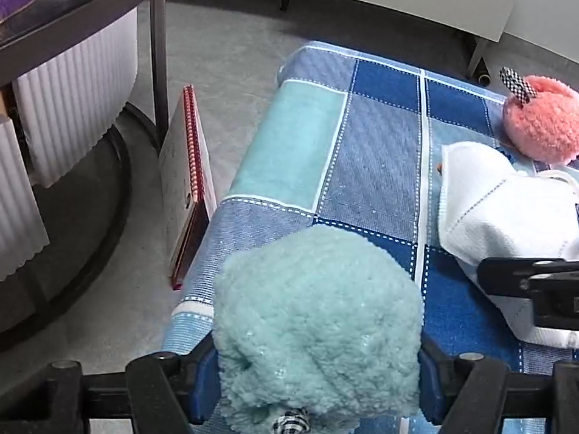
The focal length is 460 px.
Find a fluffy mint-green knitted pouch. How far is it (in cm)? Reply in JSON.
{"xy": [315, 334], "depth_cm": 11.2}
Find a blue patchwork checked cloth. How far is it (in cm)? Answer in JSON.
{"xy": [350, 133], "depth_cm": 30.3}
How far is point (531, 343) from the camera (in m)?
0.214
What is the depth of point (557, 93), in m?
0.304
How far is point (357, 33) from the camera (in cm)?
129.1
